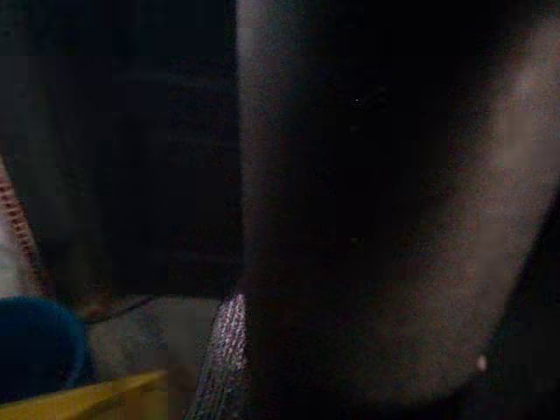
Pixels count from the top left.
<question>pixel x=346, y=126 further from lens than pixel x=108, y=324
True or false?</question>
<answer>false</answer>
<question>Is distance camera to pixel x=482, y=46 smaller than 0.7in? True or false?</question>
<answer>false</answer>
<question>Give the 3D distance separating pixel x=346, y=126 and pixel x=108, y=324. Roughly is fine.</question>
<answer>36in</answer>
<question>Give the depth of pixel x=97, y=304 relative to the camera. Roughly is fine.</question>
<answer>33in</answer>
<question>Give the 3D distance separating pixel x=482, y=46 and pixel x=97, y=304. Roughly is fine.</question>
<answer>38in</answer>
<question>Can you estimate how far pixel x=110, y=304 is from pixel x=498, y=21? Roughly is fine.</question>
<answer>38in</answer>
<question>Along the viewing direction, how far away is pixel x=110, y=304? Roughly is fine.</question>
<answer>33in</answer>
